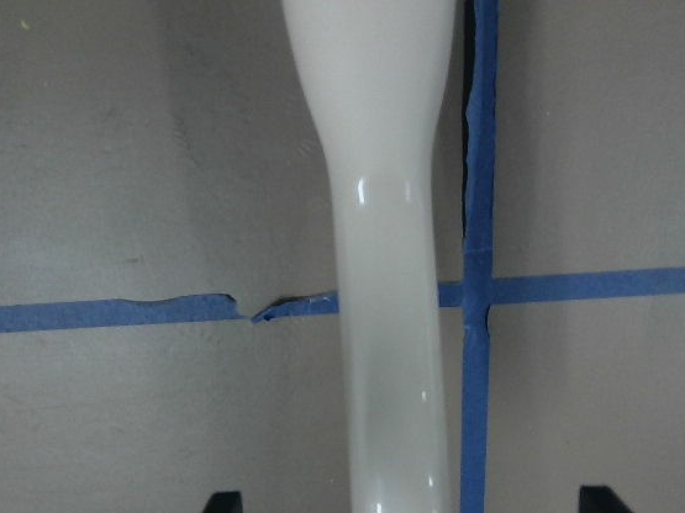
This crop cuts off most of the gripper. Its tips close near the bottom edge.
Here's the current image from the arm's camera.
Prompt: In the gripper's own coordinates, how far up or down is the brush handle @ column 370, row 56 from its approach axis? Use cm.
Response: Roughly 11.1 cm up.

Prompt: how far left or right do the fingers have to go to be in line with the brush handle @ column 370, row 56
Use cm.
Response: From here, 1.0 cm to the left.

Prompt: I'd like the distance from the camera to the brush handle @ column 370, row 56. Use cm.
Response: Somewhere near 11.7 cm.

